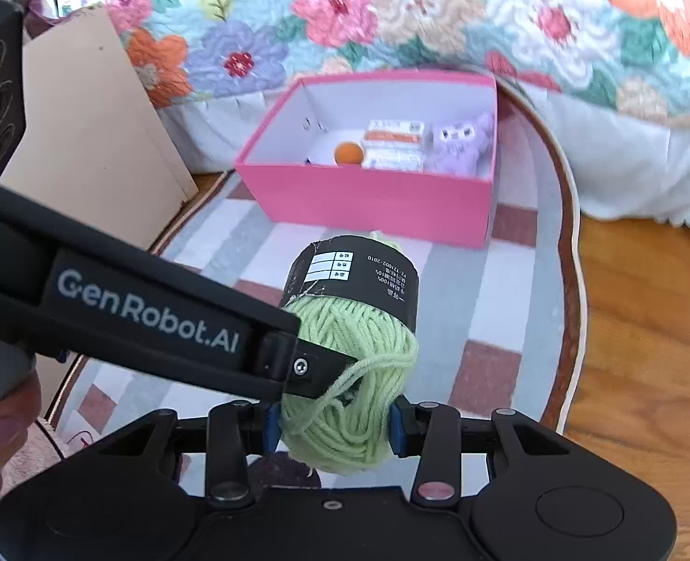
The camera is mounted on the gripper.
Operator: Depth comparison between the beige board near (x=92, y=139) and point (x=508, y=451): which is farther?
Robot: My answer is the beige board near (x=92, y=139).
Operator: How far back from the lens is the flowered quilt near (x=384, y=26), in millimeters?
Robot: The camera is 381 millimeters from the flowered quilt near (x=384, y=26).
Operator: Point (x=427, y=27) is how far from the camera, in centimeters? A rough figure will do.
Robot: It's about 35 centimeters away.
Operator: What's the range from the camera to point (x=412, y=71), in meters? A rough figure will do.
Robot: Close to 0.41 meters.
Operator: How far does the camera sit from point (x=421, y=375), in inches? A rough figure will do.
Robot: 12 inches.
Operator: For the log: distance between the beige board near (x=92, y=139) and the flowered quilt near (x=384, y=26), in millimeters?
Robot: The distance is about 409 millimeters.
